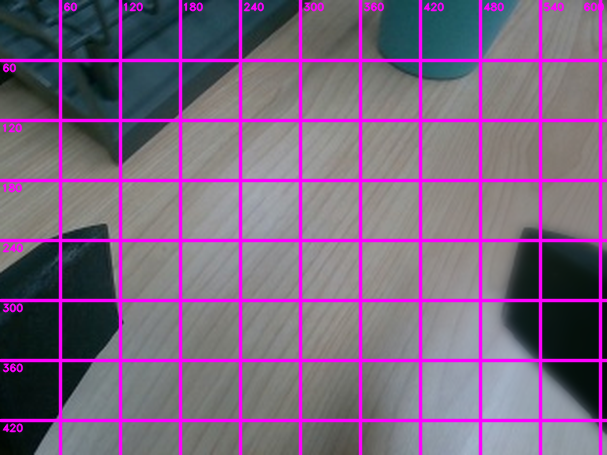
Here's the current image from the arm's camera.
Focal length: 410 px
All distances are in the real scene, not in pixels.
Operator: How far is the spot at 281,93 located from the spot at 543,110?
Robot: 134 millimeters.
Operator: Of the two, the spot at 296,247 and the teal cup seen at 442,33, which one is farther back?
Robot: The teal cup seen at 442,33.
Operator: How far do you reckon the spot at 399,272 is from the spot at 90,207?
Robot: 129 millimeters.
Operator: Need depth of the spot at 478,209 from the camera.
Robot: 181 millimeters.
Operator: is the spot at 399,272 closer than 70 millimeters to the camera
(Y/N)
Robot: N.
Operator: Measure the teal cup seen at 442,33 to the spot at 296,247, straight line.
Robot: 129 millimeters.
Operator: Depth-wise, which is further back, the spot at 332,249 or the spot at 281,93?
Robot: The spot at 281,93.
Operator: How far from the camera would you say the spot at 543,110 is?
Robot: 219 millimeters.
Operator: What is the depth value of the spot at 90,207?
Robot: 167 millimeters.
